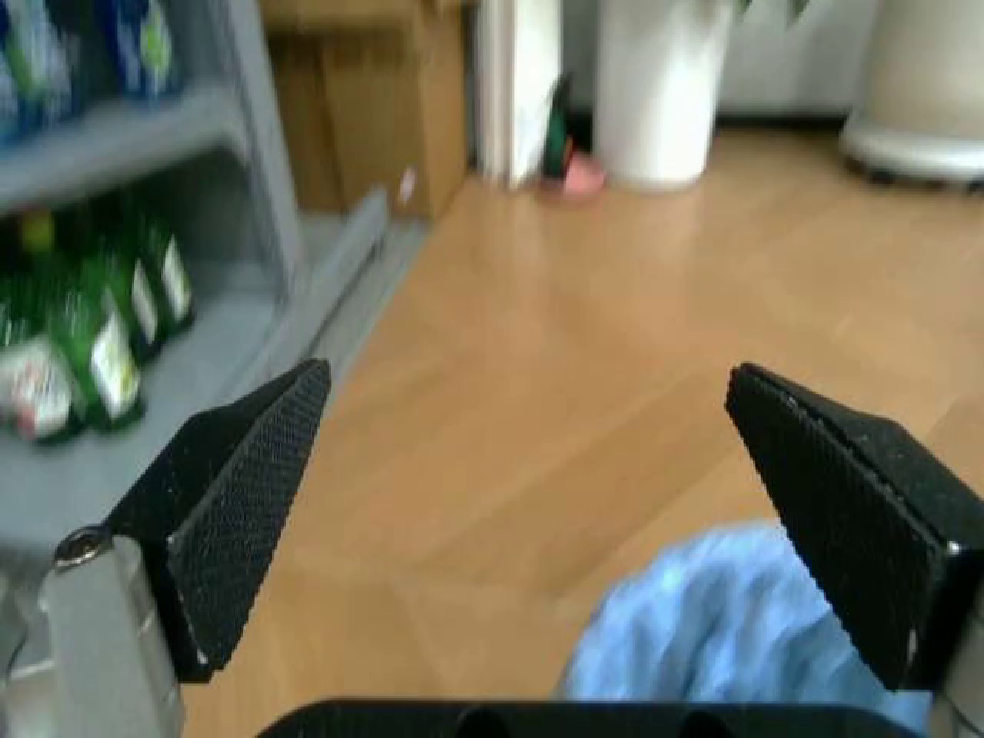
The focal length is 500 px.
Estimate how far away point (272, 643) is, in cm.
56.0
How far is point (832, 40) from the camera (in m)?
1.63
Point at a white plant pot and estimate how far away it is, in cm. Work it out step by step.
Position in the image: (661, 46)
Edges: (599, 89), (717, 95)
Apparent size = √((717 − 599)² + (95 − 89)²) = 118 px
Real size ≈ 31.9 cm
Depth = focal length × real size / apparent size = 500 × 31.9 / 118 = 135.2 cm
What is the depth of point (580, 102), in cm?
175.5
